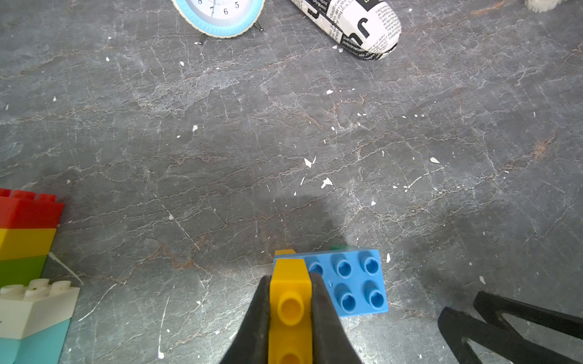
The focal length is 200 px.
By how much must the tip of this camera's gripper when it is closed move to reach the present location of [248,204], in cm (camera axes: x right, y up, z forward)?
(-3.7, 2.6, 8.3)

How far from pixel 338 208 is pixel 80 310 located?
8.37 inches

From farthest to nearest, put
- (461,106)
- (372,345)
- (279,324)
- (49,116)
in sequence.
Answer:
(461,106) → (49,116) → (372,345) → (279,324)

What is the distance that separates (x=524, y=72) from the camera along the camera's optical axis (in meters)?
0.23

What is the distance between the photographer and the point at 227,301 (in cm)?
16.0

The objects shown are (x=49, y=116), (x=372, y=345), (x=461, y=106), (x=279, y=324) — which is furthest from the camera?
(x=461, y=106)

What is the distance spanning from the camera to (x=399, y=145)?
0.20m

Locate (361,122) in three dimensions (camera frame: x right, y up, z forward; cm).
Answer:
(7.1, 4.8, 20.4)

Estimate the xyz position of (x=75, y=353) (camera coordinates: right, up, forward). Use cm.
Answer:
(-15.5, -12.1, 14.7)

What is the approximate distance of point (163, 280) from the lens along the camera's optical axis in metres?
0.16

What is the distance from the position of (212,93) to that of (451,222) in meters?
0.25

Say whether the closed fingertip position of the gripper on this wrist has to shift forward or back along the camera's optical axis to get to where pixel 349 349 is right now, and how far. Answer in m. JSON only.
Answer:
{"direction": "back", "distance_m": 0.039}

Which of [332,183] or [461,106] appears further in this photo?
[461,106]

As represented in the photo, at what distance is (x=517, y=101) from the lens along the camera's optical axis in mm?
223

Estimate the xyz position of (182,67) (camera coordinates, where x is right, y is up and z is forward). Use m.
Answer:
(-0.108, 0.100, 0.203)

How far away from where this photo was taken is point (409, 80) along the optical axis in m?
0.22

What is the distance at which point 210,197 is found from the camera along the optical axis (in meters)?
0.18

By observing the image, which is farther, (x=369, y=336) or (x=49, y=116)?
(x=49, y=116)

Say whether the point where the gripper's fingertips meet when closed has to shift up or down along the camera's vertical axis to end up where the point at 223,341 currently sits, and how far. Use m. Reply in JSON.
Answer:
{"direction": "down", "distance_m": 0.068}

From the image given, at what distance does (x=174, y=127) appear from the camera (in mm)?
189

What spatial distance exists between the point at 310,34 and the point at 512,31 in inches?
9.81

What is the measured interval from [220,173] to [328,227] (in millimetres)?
106

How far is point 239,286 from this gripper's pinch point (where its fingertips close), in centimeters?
8.7

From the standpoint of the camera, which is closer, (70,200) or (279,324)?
(279,324)

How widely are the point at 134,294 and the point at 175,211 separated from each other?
0.210ft

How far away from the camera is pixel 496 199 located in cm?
19.6

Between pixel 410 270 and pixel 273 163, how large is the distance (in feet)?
0.48
